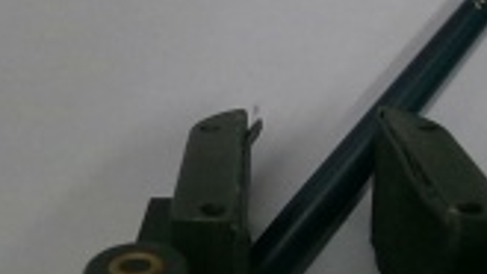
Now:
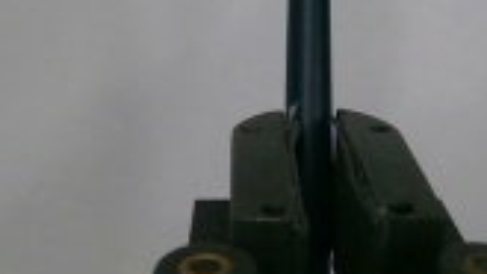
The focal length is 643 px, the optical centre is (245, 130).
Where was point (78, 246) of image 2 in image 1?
[72, 212]
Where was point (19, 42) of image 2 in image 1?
out of view
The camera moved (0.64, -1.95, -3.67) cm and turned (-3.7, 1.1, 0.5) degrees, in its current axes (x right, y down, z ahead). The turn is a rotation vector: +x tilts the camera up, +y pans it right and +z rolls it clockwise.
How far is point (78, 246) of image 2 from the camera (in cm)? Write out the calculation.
Match in image 1: (72, 212)
Lens distortion: small
Corrected for the turn = (72, 212) rotated by (3.7, -1.1, -0.5) degrees = (60, 172)
Disparity in y = 172 - 246 = -74 px
Pixels from centre = 172 - 130 = 42 px
Depth = (focal length × move down - pixels from centre × move ahead) / disparity = (643 × (-1.95) - 42 × (-3.67)) / (-74) = (-1253.85 - (-154.14)) / (-74) = -1099.71 / (-74) = 14.9 cm
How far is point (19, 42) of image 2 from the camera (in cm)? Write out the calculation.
Match in image 1: out of view, so can't triangulate
Depth ≈ 16.0 cm
